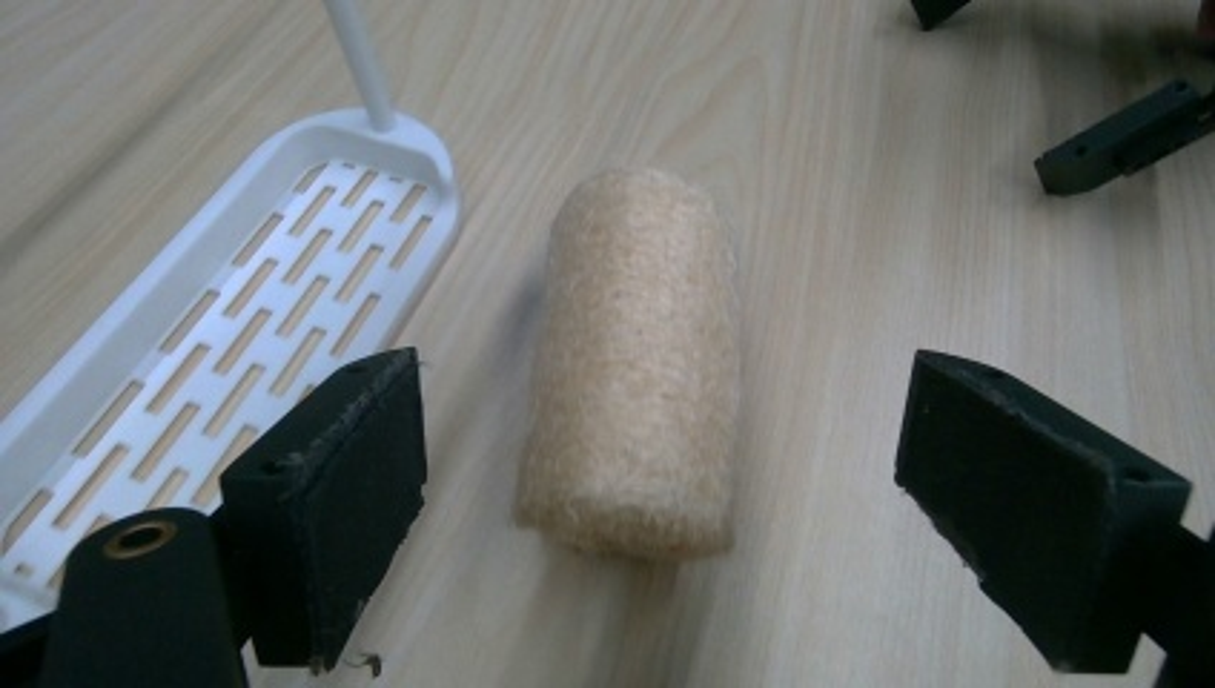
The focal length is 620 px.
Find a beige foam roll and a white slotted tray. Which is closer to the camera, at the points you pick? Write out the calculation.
Beige foam roll: pixel (631, 379), depth ~ 12.0 cm
White slotted tray: pixel (216, 345), depth ~ 17.4 cm
Compare the depths: 12.0 < 17.4
Answer: beige foam roll
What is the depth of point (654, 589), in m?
0.15
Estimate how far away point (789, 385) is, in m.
0.17
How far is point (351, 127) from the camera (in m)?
0.20
